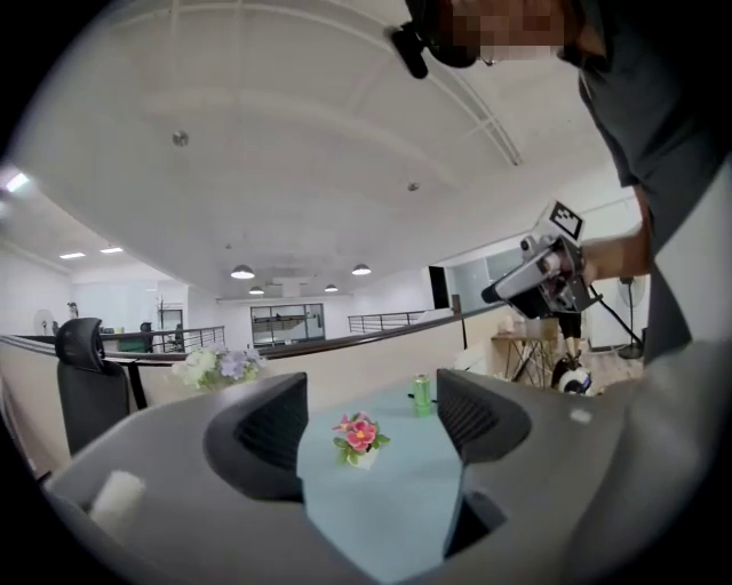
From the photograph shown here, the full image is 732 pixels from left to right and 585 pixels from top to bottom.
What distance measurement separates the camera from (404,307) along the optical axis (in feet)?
16.633

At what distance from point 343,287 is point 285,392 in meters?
6.640

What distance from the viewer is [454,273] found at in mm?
4671

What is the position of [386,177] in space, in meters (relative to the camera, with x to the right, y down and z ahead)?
(0.434, -2.078, 2.806)

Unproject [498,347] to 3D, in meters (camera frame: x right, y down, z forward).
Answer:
(1.327, 0.561, 1.382)

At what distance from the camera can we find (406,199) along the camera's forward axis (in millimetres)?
3404

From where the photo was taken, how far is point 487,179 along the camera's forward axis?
2.609 m

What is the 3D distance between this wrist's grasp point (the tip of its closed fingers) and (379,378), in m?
0.767

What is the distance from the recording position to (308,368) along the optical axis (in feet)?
2.093

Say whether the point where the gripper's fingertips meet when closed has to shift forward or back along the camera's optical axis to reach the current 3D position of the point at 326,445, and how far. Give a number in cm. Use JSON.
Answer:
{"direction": "forward", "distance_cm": 29.4}

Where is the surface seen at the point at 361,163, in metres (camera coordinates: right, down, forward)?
(-0.005, -2.111, 2.477)

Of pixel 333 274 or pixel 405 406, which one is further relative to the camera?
pixel 333 274

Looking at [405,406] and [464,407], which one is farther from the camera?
[405,406]

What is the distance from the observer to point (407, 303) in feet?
16.370

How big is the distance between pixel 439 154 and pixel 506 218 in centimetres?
164.3

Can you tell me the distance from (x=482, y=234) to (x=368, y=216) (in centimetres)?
248.8

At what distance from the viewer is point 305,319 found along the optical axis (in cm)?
646.3

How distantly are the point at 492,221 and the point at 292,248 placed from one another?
4921 millimetres

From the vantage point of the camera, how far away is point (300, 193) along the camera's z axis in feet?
9.623

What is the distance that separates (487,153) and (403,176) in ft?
5.239

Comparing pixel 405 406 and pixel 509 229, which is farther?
pixel 509 229

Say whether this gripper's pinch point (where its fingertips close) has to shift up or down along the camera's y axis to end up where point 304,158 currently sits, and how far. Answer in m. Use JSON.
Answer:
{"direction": "up", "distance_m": 2.125}

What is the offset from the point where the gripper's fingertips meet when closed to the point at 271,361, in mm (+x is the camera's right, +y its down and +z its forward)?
(-349, 214, 469)

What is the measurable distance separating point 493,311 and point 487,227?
222.5 centimetres

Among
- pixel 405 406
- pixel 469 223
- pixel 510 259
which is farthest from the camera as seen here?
pixel 510 259

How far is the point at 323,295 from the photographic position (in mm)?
6822

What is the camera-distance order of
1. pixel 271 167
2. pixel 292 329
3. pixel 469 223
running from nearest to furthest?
pixel 271 167 → pixel 469 223 → pixel 292 329
